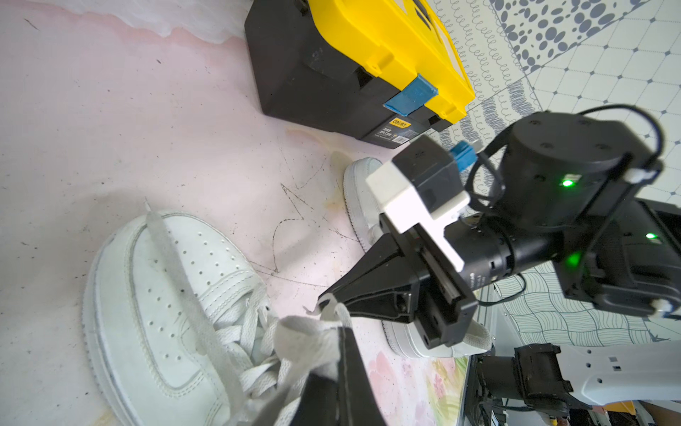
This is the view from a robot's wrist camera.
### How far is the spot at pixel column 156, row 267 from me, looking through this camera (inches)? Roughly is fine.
6 inches

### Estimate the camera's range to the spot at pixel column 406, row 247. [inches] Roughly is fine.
7 inches

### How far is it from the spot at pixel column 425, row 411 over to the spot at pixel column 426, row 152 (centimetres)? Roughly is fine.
37 centimetres

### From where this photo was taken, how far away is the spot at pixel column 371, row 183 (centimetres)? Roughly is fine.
14 centimetres

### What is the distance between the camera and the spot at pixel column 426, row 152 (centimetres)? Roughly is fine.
13 centimetres

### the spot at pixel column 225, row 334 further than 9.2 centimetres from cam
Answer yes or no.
Yes

